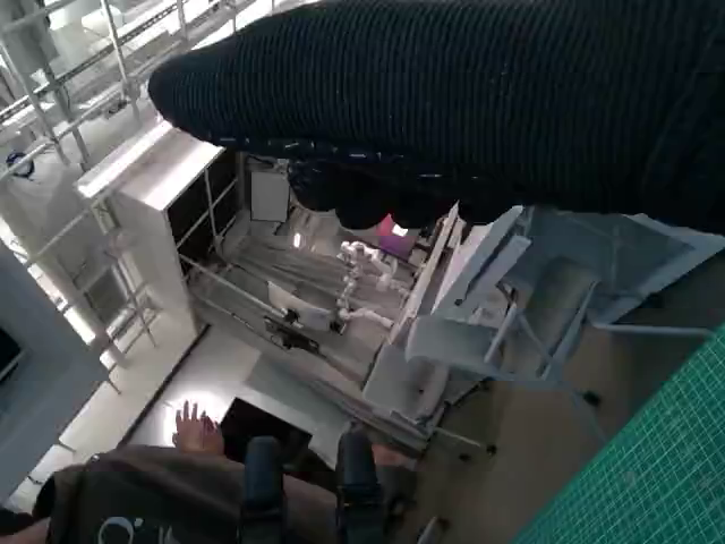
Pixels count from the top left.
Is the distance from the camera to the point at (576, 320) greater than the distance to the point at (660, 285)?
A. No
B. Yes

A

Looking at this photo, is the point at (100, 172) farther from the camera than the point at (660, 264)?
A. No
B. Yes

B

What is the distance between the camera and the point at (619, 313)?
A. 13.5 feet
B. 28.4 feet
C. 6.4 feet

C

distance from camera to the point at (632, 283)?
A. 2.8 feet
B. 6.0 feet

B

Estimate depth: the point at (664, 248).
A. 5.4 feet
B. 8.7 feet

A

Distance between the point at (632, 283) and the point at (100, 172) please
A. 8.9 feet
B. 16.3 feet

A

